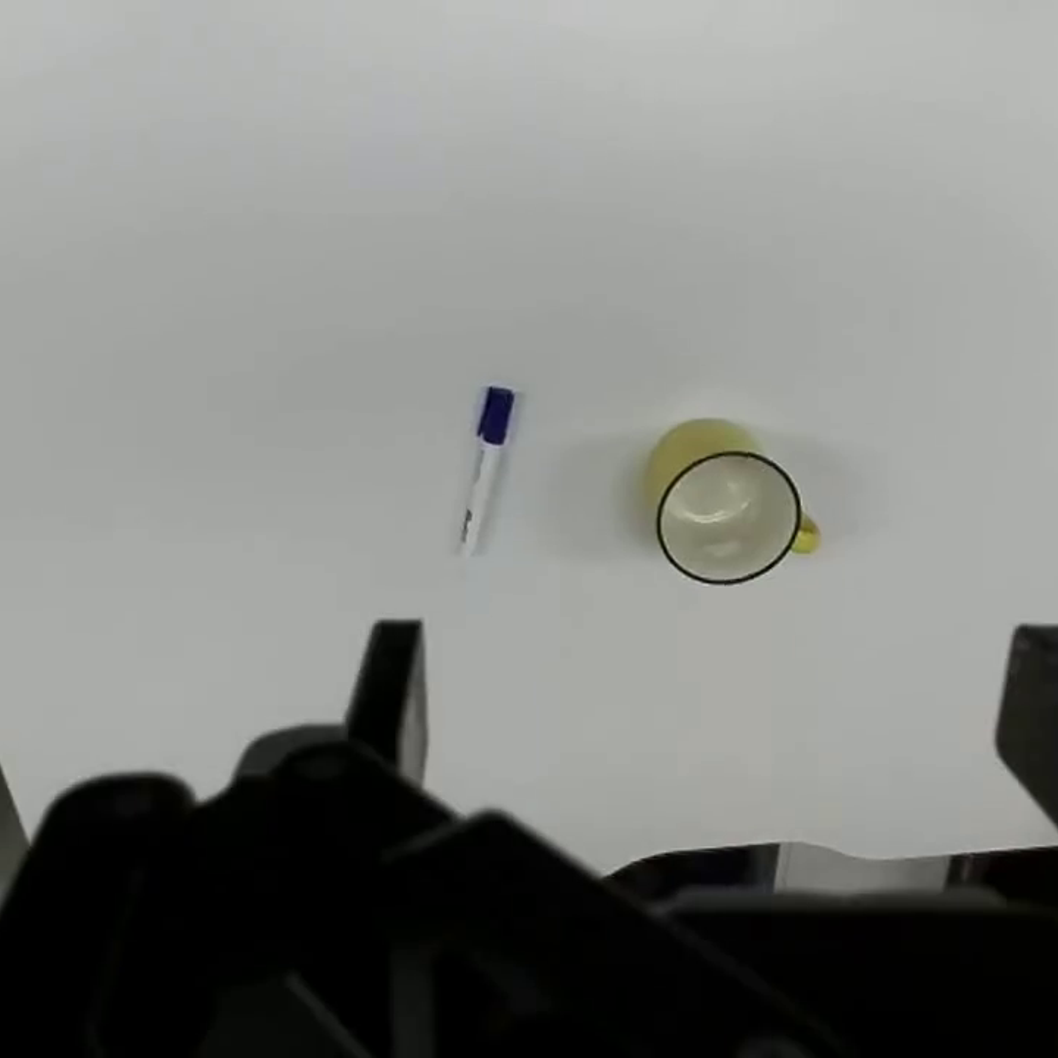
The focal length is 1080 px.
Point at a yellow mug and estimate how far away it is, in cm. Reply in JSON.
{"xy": [731, 523], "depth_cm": 79.3}
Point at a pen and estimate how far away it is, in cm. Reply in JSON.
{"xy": [495, 413], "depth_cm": 76.0}
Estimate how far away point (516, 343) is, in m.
0.747
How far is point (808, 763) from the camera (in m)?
0.918
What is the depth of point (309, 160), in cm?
69.1
